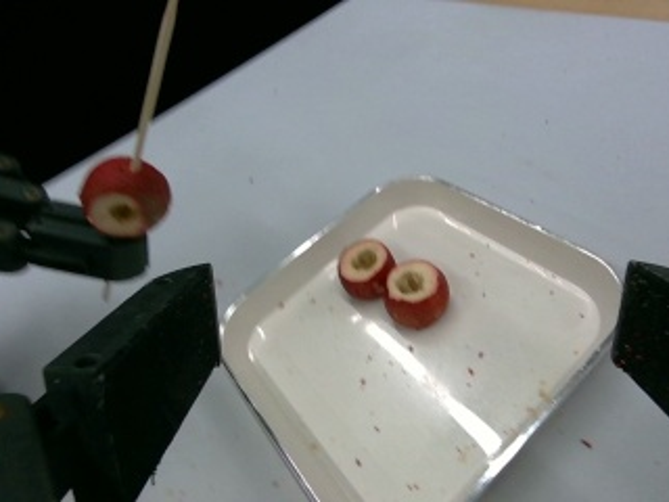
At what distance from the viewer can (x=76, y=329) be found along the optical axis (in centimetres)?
30.8

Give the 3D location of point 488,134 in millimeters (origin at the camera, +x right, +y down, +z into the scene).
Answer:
(102, -77, 294)

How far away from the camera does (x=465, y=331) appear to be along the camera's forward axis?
0.203m

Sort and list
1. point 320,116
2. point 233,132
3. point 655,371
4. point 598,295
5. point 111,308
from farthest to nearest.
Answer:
point 233,132 → point 320,116 → point 111,308 → point 598,295 → point 655,371

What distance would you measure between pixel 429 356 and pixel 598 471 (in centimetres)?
7.7

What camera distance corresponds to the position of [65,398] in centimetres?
6.0

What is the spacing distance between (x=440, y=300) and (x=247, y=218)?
172mm

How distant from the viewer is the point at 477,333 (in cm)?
19.9

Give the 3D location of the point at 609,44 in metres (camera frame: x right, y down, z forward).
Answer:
(0.201, -0.151, 0.314)

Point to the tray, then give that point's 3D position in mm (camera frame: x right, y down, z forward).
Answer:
(350, 419), at (7, 72, 195)

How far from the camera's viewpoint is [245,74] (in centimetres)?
51.6

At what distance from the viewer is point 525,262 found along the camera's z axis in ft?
0.705

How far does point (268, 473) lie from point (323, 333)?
6.7 cm

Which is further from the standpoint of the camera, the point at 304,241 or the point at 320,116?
the point at 320,116

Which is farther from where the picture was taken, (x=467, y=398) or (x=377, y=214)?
(x=377, y=214)

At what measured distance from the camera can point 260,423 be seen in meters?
0.214

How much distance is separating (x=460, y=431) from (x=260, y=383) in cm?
9.8

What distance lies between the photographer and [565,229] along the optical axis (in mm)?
223
